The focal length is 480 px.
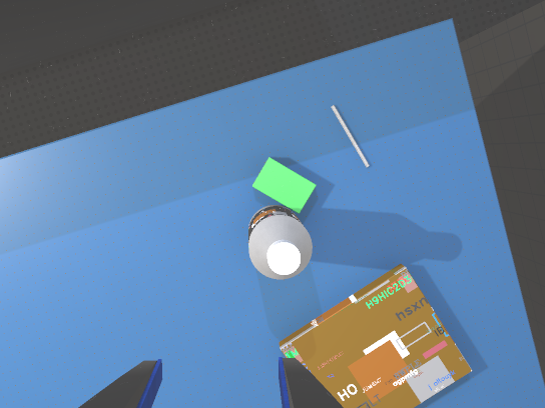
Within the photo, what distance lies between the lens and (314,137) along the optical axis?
0.57 meters

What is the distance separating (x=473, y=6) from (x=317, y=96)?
1.06 meters

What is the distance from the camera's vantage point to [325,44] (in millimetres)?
1377

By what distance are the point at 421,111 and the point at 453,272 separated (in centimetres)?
20.1

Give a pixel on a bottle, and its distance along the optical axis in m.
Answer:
(279, 242), 0.436 m

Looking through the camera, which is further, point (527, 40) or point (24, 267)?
point (527, 40)

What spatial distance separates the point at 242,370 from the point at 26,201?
332mm

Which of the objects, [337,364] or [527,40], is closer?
[337,364]

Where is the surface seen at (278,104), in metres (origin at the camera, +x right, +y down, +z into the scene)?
(0.006, -0.117, 0.568)

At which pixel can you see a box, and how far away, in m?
(284,185), 0.558 m

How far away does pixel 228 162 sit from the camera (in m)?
0.57

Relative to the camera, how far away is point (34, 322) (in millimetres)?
582

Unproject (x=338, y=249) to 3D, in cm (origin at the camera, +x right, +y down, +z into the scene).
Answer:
(8.0, 5.5, 59.1)

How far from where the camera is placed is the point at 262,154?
57.4 cm

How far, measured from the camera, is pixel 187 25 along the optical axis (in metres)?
1.35

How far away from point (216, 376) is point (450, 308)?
30.1cm

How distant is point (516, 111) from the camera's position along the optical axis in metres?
0.94

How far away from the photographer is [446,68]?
0.57 m
